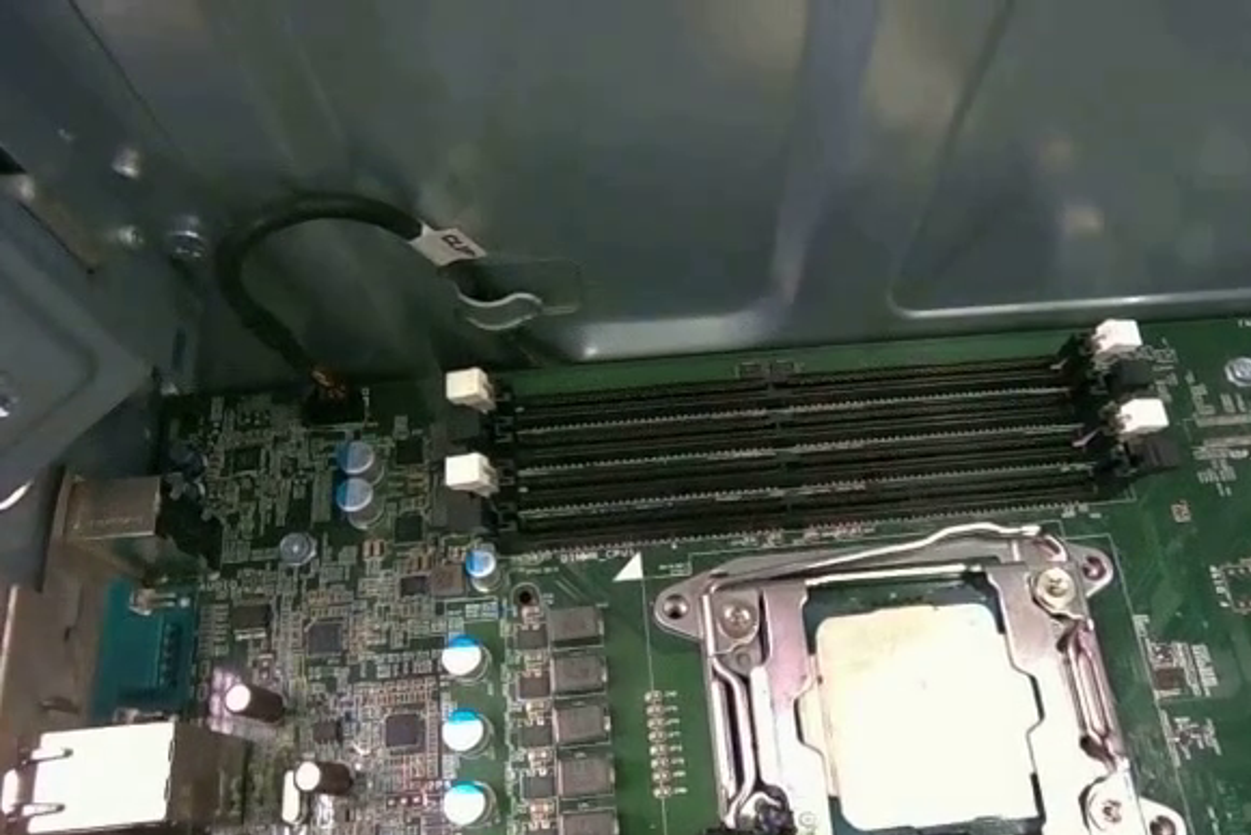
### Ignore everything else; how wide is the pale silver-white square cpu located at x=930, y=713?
I'd put it at 4.9 centimetres.

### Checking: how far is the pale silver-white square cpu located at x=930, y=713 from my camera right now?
Around 17.4 centimetres.

